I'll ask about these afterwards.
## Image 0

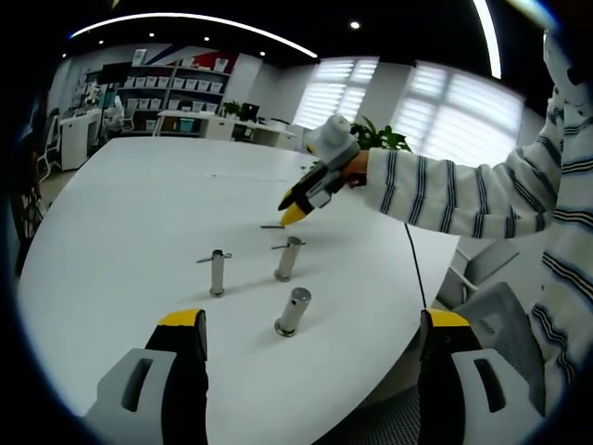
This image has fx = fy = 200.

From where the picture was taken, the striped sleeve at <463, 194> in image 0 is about 227 millimetres away.
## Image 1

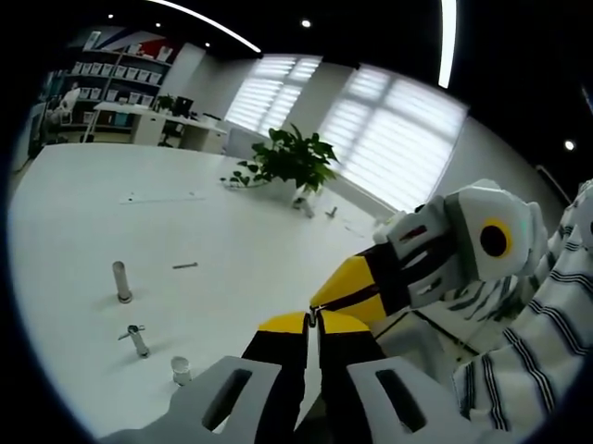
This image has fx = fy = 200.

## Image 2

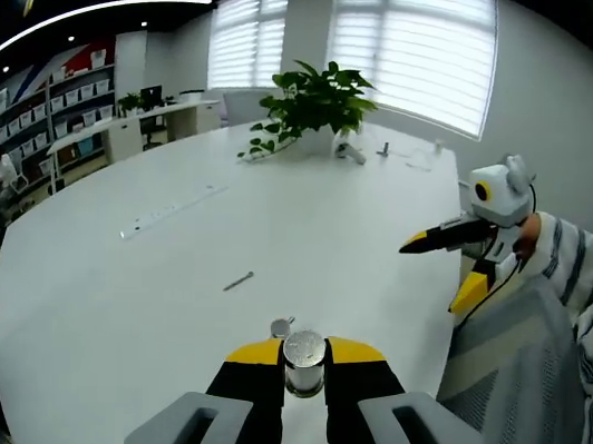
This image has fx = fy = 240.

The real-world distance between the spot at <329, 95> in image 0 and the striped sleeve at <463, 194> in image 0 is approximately 3949 millimetres.
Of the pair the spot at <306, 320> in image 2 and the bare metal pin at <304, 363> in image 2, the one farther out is the spot at <306, 320> in image 2.
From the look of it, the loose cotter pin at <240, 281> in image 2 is 335 millimetres from the camera.
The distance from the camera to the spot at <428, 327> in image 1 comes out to 235 millimetres.
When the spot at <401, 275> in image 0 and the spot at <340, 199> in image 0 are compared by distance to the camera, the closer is the spot at <401, 275> in image 0.
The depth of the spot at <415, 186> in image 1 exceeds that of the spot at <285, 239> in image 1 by 1520 millimetres.
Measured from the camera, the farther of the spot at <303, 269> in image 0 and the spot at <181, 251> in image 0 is the spot at <303, 269> in image 0.
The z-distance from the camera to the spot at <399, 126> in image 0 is 2275 millimetres.
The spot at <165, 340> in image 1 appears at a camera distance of 176 millimetres.
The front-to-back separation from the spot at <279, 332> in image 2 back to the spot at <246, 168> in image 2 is 495 millimetres.
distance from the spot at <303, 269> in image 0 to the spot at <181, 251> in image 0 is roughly 191 millimetres
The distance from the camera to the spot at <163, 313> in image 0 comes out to 153 millimetres.
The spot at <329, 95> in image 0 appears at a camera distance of 3246 millimetres.
